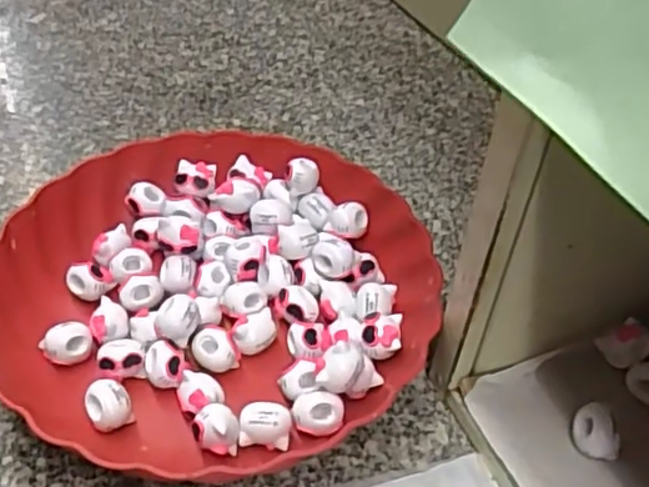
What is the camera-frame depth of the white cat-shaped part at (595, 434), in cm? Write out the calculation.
Opposite edges: (596, 401), (596, 459)
Actual size across the view ~ 2.7 cm
Apparent size = 459 - 401 = 58 px
Focal length ~ 730 px
Distance = focal length * actual size / apparent size = 730 * 2.7 / 58 = 34.0 cm
